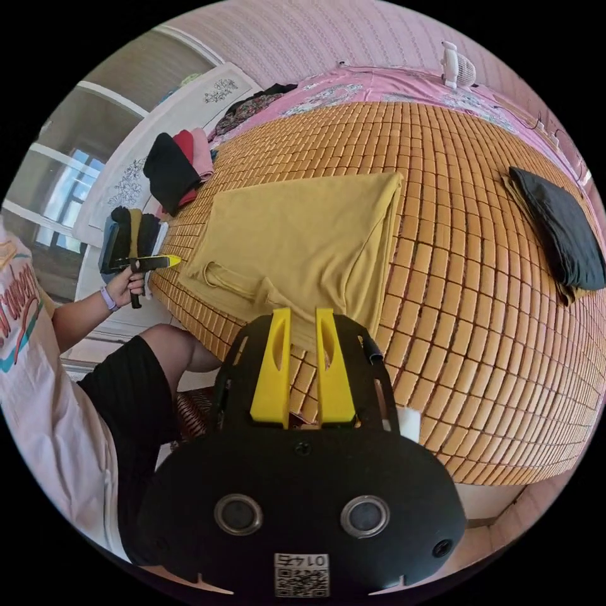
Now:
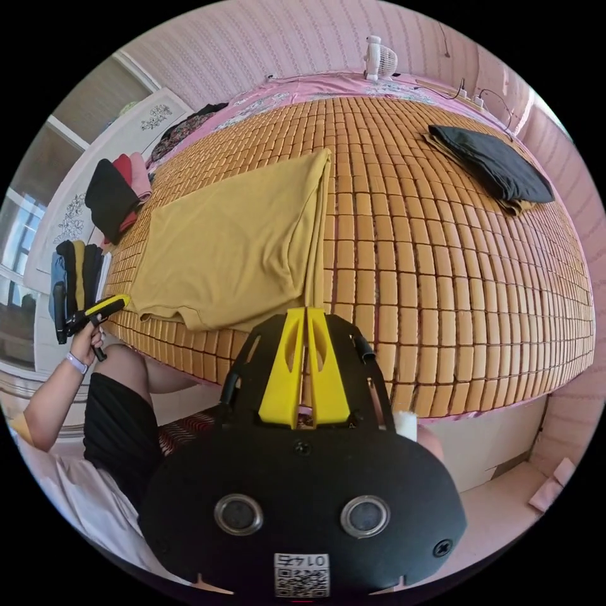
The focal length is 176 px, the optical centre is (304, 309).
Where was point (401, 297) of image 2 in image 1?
[424, 367]
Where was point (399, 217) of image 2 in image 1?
[453, 283]
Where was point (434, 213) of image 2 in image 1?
[489, 287]
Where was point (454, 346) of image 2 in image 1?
[452, 421]
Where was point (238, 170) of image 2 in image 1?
[303, 173]
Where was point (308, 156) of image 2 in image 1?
[378, 177]
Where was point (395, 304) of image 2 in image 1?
[417, 372]
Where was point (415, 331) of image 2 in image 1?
[424, 399]
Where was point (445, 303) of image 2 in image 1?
[461, 384]
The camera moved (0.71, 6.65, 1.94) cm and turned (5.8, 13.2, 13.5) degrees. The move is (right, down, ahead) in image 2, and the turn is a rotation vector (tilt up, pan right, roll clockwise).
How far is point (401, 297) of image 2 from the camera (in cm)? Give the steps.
Match in image 1: (424, 367)
Lens distortion: too large to triangulate
Depth ≈ 16.8 cm
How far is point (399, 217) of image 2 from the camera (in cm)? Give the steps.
Match in image 1: (453, 283)
Lens distortion: too large to triangulate
Depth ≈ 18.3 cm
